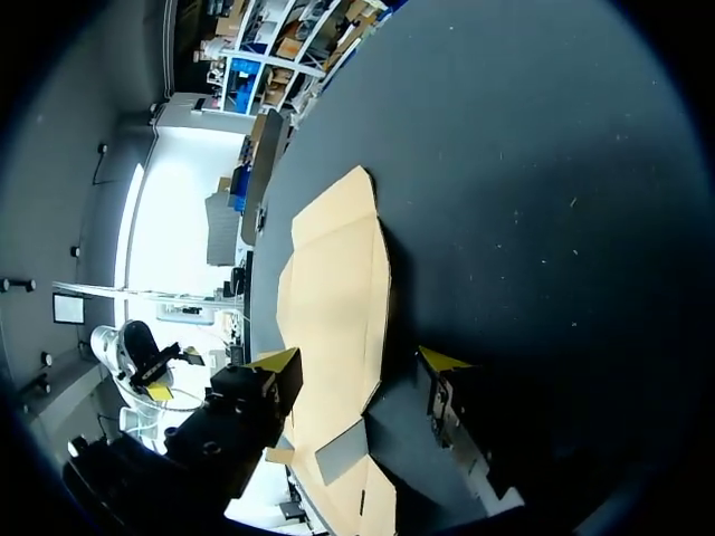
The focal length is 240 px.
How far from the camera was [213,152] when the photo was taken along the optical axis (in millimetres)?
2707

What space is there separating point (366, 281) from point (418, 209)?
0.195 feet

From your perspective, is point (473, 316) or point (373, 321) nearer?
point (473, 316)

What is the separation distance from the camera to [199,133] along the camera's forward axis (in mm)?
2452

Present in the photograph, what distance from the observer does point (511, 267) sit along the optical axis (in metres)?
0.075

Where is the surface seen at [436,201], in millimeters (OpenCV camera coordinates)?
(38, -34, 111)

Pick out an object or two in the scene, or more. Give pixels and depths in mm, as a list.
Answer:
- cardboard (336, 290): 193 mm

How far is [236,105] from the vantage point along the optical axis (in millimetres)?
2411

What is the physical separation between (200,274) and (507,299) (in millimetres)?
3424

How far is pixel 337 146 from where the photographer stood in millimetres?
227

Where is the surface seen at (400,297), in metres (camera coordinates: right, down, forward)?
(0.022, 0.016, 0.128)

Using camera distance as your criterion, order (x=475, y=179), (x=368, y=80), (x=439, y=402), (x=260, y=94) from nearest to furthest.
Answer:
(x=439, y=402), (x=475, y=179), (x=368, y=80), (x=260, y=94)

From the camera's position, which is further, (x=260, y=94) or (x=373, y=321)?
(x=260, y=94)

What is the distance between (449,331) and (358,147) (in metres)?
0.168

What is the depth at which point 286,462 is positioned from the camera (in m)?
0.274

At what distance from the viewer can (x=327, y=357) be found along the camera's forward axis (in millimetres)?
198

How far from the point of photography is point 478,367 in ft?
0.245

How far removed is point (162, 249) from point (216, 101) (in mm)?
2241
